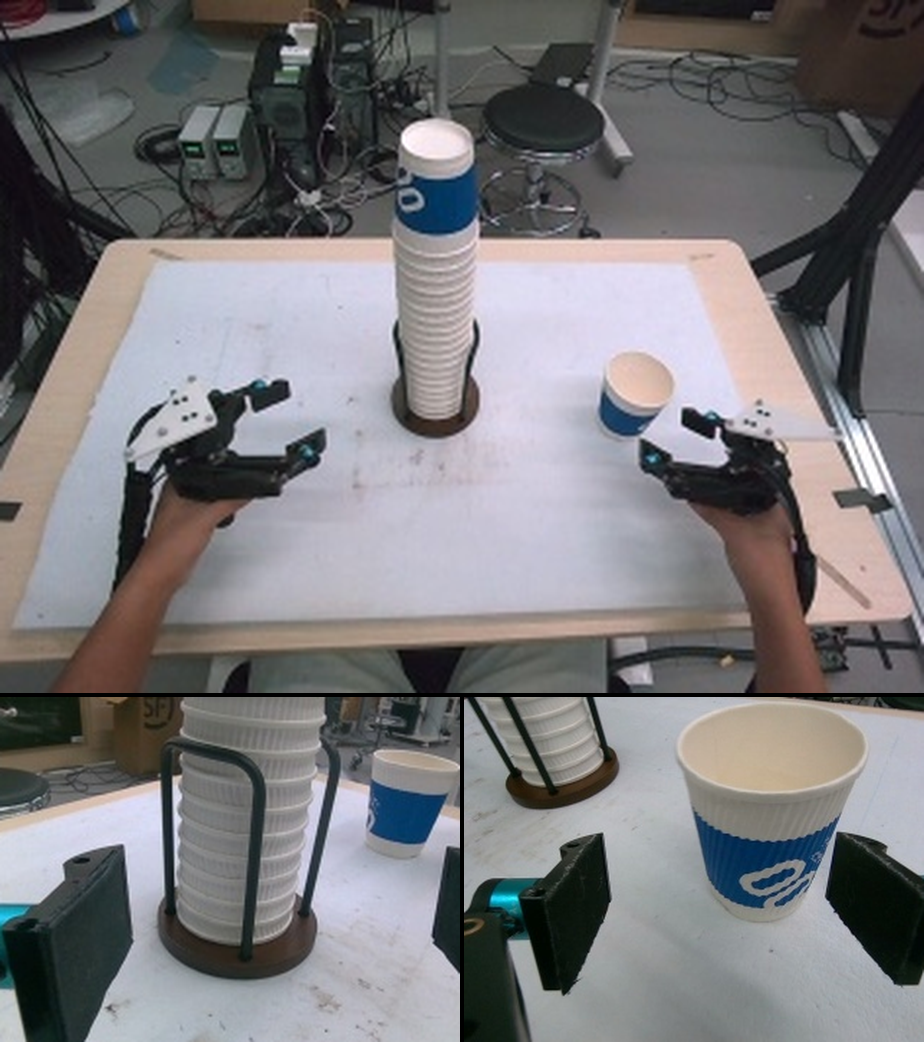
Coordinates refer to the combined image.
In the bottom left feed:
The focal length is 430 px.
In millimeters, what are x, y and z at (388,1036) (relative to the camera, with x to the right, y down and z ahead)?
(83, 87, 218)

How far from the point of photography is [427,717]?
169.80 inches

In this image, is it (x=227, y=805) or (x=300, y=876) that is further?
(x=300, y=876)

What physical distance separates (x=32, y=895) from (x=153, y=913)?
0.294 ft

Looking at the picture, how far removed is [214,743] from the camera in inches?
8.24

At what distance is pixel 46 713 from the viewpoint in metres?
2.517

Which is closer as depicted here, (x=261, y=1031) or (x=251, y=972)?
(x=261, y=1031)

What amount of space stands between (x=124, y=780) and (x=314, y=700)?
2540 mm

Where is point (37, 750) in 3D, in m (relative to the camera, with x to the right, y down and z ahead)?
(-1.132, -0.701, 2.539)

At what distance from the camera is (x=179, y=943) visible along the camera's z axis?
0.853ft

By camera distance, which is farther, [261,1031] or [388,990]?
[388,990]

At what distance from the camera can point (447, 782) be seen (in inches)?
14.68

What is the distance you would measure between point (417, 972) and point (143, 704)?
2.487 metres

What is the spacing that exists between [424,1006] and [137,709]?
250.8 centimetres

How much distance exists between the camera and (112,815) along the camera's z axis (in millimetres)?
456

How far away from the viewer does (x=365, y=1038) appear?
0.711 feet

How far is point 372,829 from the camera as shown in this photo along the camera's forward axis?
1.382ft
